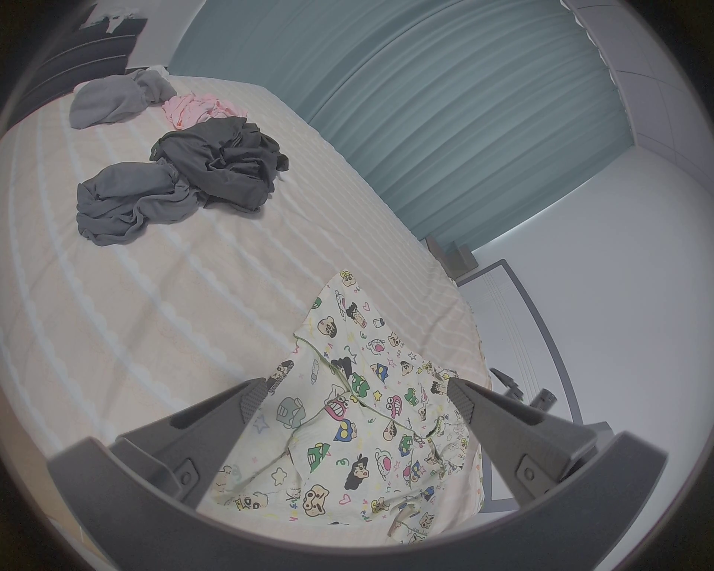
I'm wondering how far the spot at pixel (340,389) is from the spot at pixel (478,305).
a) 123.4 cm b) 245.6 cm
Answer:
a
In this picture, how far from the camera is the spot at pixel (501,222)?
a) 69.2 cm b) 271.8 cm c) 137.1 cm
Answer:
c
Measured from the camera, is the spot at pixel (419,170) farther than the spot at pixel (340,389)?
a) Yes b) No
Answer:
a
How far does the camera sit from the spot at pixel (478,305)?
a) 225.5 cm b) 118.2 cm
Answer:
b
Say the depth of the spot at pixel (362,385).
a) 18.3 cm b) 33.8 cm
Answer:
b
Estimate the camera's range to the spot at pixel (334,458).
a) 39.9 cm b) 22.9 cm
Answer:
b
